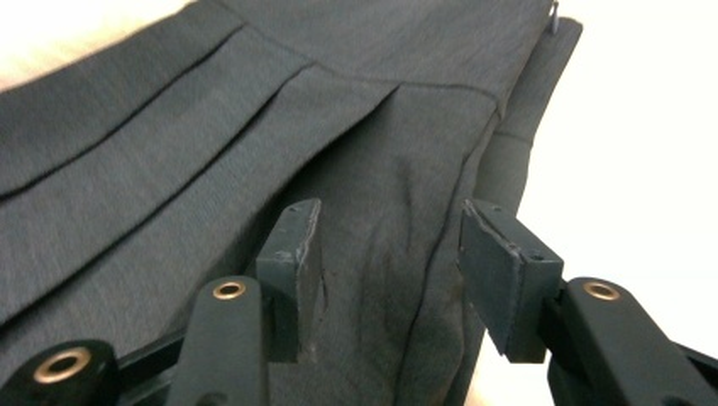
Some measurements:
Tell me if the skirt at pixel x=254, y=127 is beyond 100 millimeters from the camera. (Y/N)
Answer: Y
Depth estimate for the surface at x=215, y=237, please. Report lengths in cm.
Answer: 13.6 centimeters
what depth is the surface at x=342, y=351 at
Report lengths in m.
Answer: 0.104 meters
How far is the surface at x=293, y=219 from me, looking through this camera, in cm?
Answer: 9.0 centimeters
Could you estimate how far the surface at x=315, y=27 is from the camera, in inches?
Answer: 8.7 inches
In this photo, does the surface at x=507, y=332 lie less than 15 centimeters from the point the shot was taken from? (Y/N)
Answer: Y
